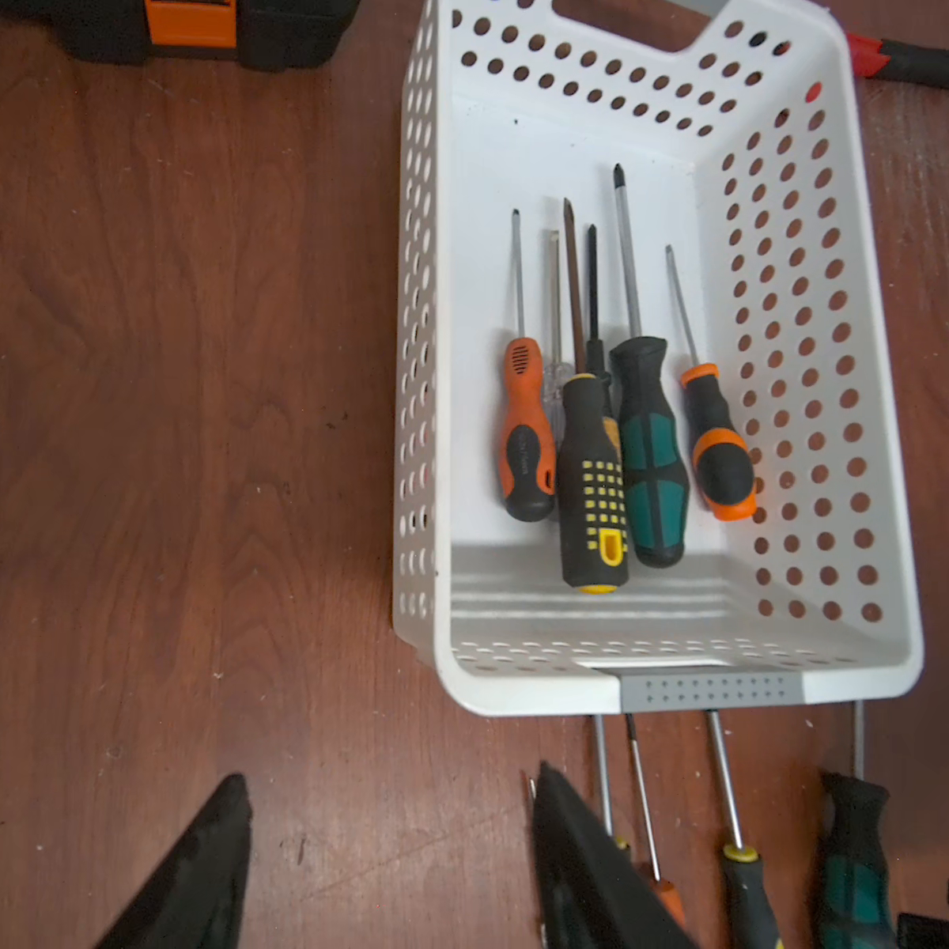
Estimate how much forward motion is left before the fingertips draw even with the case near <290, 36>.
Approximately 240 millimetres.
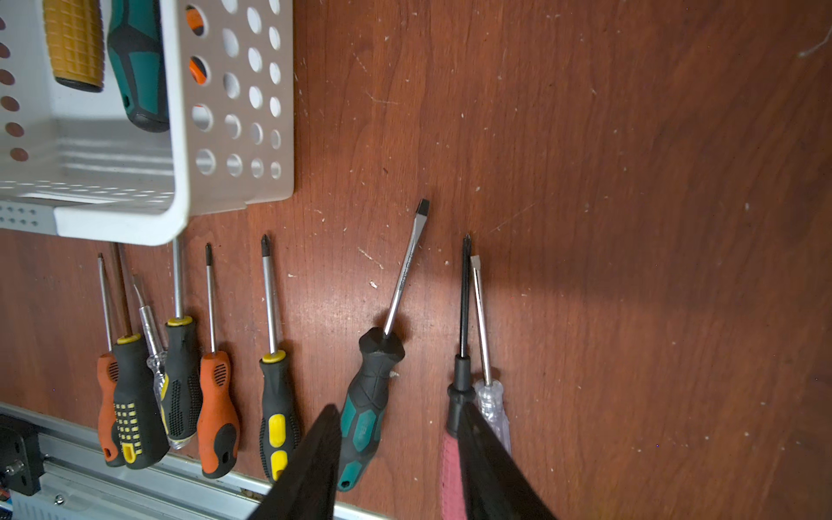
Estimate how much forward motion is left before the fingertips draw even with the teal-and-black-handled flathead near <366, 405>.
Approximately 51 millimetres.
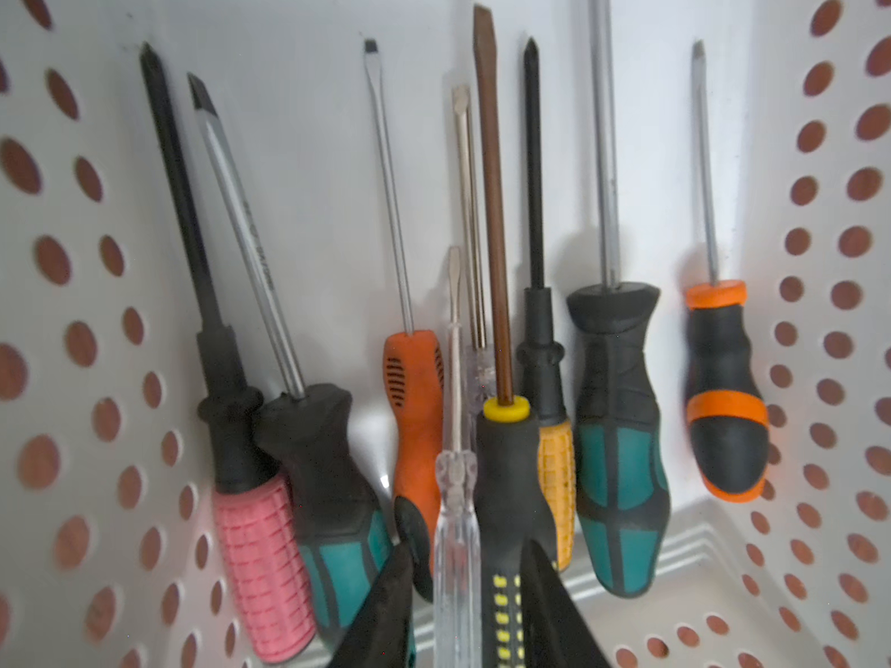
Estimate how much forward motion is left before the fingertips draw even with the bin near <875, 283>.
Approximately 38 millimetres.
